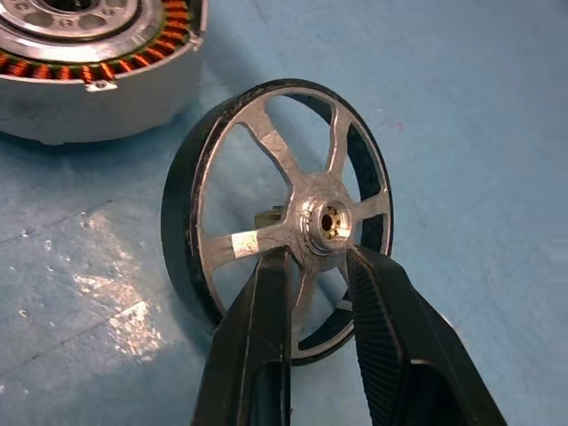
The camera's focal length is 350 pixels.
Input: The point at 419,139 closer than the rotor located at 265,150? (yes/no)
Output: No
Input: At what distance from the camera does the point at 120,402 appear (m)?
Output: 0.108 metres or so.
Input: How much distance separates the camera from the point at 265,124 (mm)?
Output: I'd estimate 105 millimetres.
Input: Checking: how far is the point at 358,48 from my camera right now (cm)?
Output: About 22.0 centimetres.
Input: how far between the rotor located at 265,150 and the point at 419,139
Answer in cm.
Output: They're about 13.7 centimetres apart.
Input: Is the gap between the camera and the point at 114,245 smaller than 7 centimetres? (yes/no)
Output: No
